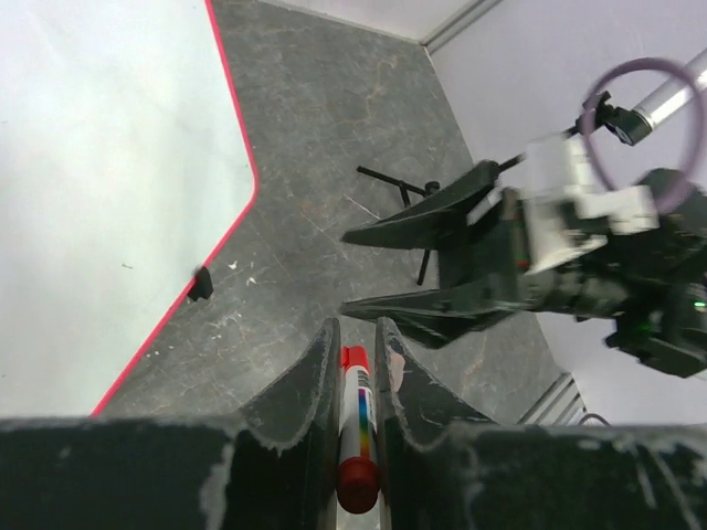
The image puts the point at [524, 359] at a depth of 829 mm.
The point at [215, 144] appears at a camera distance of 425 mm.
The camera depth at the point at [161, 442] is 34 mm.
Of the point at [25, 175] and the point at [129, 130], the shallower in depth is the point at [25, 175].
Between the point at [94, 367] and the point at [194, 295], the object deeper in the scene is the point at [194, 295].
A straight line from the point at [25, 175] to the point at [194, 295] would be 192 mm long.
